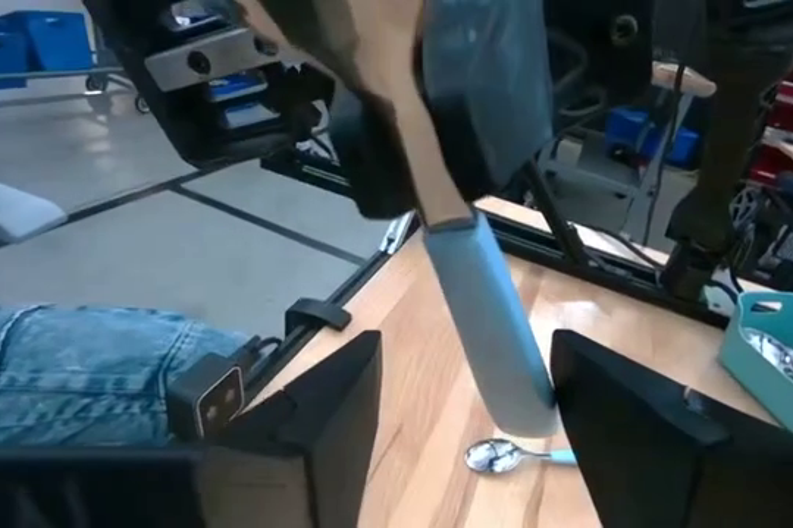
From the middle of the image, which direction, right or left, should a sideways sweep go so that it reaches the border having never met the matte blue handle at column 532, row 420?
left
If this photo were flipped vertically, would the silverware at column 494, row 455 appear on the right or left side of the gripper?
right
